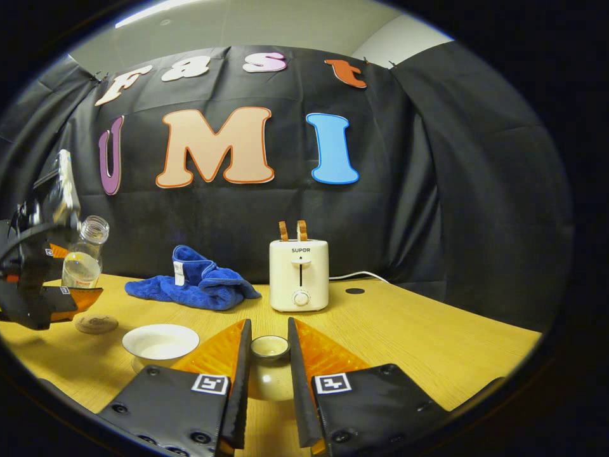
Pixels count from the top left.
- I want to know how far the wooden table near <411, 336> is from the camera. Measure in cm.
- Looks like 26.8 cm.
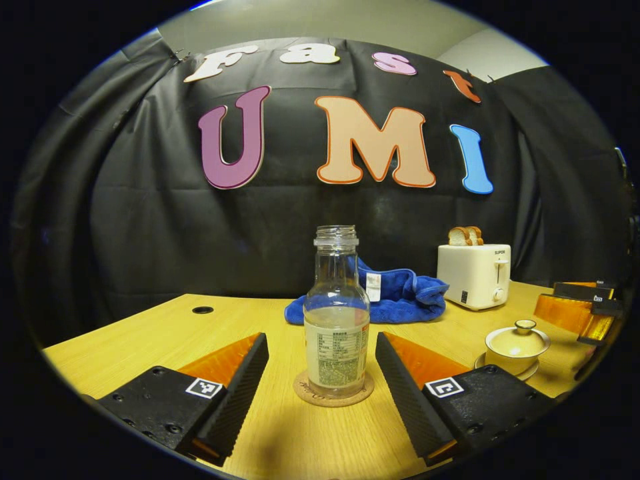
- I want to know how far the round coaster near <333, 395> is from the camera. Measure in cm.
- Looks like 15.8 cm.
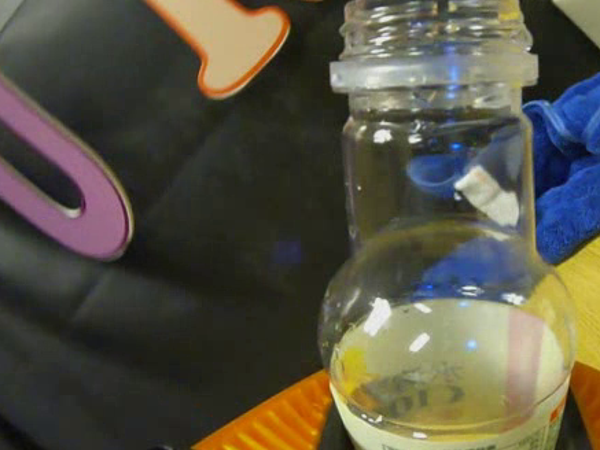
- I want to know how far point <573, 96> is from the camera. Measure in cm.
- Looks like 28.4 cm.
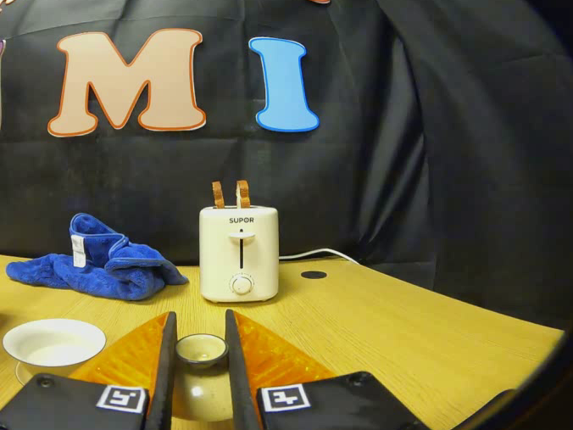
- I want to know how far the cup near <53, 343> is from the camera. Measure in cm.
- Looks like 13.5 cm.
